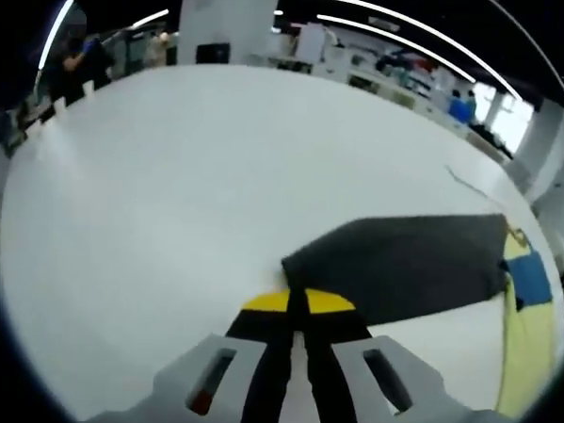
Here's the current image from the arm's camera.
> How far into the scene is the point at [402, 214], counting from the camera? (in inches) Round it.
Close to 8 in.
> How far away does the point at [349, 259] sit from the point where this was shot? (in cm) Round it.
Its depth is about 14 cm.
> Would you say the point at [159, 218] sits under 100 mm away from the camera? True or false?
false
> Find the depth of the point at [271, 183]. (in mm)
Depth: 206 mm.
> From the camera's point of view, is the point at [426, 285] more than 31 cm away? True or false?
false
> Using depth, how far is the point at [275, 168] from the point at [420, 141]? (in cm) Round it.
My estimate is 42 cm.
